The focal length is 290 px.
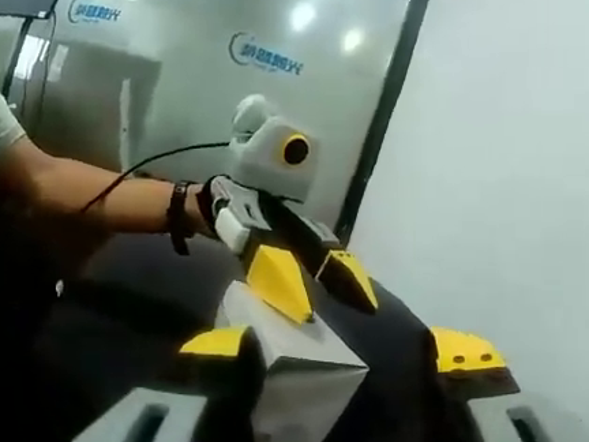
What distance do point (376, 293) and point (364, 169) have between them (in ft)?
1.498

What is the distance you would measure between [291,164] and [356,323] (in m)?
0.404

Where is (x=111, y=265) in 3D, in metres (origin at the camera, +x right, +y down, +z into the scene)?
(-0.329, 0.084, 0.434)

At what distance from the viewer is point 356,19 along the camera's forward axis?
800 millimetres

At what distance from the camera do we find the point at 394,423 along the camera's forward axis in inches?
11.15

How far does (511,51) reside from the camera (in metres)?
0.442

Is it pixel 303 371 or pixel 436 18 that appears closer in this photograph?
pixel 303 371

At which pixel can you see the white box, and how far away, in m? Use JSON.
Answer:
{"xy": [291, 382], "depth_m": 0.121}

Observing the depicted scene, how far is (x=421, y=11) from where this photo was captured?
80.1 cm

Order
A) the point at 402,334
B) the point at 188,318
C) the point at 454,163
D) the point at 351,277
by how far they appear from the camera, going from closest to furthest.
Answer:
the point at 351,277
the point at 188,318
the point at 402,334
the point at 454,163

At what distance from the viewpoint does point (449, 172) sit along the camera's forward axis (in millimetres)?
616

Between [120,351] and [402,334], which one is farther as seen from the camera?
[402,334]

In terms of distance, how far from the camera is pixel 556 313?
0.991 ft

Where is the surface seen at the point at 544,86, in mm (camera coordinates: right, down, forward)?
(492, -265, 365)

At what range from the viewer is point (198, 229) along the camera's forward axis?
300mm

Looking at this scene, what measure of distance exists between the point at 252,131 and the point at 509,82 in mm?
601

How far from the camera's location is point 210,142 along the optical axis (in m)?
0.854

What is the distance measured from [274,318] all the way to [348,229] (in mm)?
895
